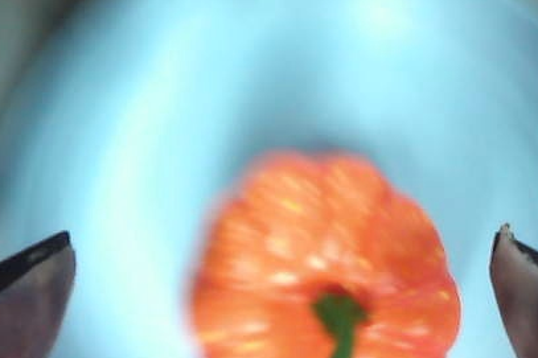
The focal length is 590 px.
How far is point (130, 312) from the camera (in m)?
0.21
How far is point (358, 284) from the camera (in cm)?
15.0
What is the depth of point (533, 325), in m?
0.12
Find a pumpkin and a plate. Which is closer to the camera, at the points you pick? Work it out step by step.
Pumpkin: at (316, 282), depth ≈ 15.0 cm
Plate: at (316, 44), depth ≈ 21.4 cm
Depths: 15.0 < 21.4
Closer: pumpkin
